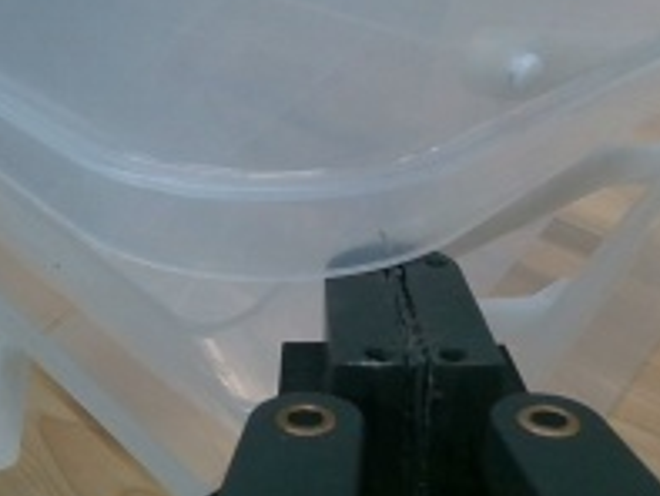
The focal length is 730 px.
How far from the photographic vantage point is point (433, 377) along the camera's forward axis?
0.265ft

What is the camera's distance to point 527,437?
0.07 meters

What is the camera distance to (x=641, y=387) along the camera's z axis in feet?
0.80

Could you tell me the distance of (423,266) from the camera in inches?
4.61

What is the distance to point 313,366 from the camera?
0.304 feet

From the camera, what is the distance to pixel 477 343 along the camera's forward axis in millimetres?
86

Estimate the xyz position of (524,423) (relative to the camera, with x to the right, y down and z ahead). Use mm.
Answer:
(20, 18, 73)

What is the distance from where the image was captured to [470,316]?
0.303 ft

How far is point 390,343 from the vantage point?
3.40 inches

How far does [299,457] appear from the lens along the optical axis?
68mm

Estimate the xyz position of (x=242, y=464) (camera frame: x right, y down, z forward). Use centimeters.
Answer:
(-0.8, 2.0, 6.7)

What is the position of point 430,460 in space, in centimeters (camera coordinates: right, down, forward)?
(1.1, 2.4, 8.2)

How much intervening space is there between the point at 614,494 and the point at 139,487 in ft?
0.75
